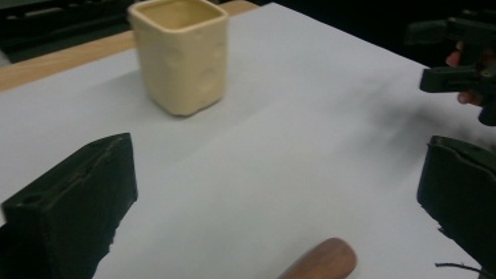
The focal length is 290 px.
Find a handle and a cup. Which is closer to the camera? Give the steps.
Handle: pixel (325, 266), depth ≈ 21.6 cm
Cup: pixel (180, 76), depth ≈ 30.0 cm
Comparison: 21.6 < 30.0
Closer: handle
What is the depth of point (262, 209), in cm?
27.0
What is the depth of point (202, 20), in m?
0.338
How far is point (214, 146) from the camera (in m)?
0.320
